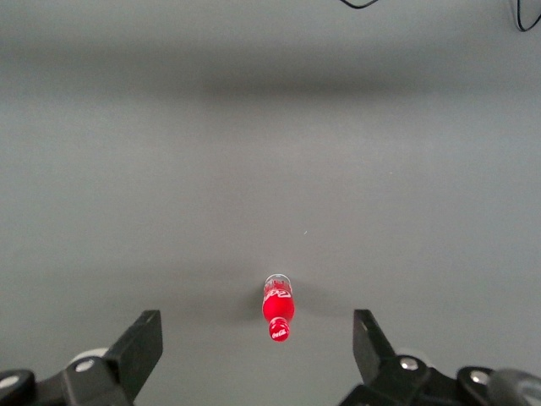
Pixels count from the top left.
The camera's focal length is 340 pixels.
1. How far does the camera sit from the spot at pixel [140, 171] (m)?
about 0.618 metres
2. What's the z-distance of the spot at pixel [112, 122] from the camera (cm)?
about 61.0 centimetres
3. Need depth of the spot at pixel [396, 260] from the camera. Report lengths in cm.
about 63.1 centimetres
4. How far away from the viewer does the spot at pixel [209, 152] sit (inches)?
about 24.3 inches
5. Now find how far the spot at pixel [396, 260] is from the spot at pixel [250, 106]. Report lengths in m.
about 0.393 metres
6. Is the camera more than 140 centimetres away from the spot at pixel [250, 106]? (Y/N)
N
